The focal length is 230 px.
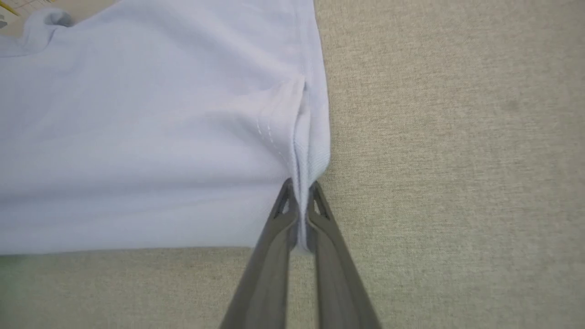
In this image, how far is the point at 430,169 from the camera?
0.435ft

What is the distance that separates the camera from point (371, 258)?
131 mm

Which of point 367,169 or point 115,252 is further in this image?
point 115,252

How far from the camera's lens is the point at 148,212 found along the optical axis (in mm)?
162

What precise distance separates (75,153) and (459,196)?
0.909 ft

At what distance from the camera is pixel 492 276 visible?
0.384ft

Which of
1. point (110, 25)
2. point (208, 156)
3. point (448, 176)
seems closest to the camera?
point (448, 176)

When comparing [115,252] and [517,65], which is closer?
[517,65]

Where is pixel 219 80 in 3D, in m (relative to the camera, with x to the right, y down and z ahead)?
(-0.056, -0.064, 0.172)

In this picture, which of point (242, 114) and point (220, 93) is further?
point (220, 93)

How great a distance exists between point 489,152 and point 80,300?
1.013 feet

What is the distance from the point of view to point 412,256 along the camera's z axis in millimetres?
127

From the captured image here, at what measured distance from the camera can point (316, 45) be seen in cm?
16.1

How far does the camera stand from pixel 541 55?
0.138m

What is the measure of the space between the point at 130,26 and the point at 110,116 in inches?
3.64

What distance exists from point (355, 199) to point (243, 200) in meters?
0.071

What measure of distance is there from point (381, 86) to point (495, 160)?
0.261ft

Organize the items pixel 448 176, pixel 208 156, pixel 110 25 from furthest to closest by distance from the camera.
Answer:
pixel 110 25
pixel 208 156
pixel 448 176

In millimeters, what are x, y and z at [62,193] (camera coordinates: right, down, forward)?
(-185, 24, 174)

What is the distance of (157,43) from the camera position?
0.194m

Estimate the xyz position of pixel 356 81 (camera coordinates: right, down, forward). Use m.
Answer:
(0.044, -0.057, 0.154)

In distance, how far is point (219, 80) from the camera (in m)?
0.172

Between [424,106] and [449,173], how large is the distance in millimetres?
44
